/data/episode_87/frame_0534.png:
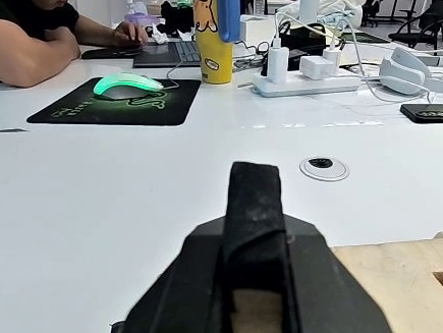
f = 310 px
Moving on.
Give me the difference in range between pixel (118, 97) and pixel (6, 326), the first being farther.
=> 42.9 cm.
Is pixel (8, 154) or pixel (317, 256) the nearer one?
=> Pixel (317, 256).
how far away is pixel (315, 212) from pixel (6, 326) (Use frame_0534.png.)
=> 25.1 cm.
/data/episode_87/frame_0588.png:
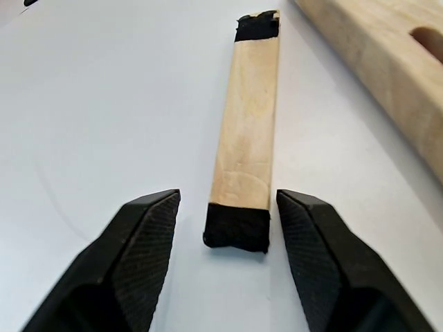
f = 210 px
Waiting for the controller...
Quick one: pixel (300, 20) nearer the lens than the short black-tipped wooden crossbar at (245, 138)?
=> No.
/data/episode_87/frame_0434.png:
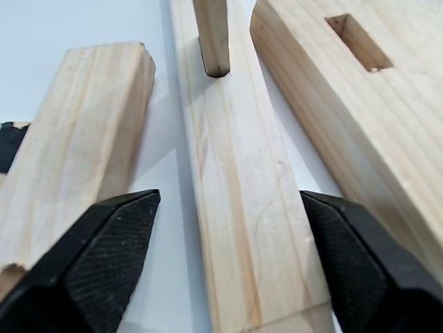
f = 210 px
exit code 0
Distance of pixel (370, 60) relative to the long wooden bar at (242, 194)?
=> 9.8 cm.
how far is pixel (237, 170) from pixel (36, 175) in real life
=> 8.3 cm.
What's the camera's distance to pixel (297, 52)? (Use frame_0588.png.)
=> 13.9 cm.
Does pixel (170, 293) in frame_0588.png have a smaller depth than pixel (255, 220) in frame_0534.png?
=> No.
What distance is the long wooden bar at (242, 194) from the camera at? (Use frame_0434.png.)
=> 7.7 cm.
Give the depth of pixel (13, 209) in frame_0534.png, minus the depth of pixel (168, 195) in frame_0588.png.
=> 22.6 cm.
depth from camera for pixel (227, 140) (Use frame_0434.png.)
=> 8.6 cm.
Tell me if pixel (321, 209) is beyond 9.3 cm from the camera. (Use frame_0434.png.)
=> No.
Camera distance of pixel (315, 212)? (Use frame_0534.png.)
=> 29.0 cm.
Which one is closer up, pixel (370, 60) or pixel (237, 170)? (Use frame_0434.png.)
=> Pixel (237, 170).
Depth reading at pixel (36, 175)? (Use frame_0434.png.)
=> 8.6 cm.
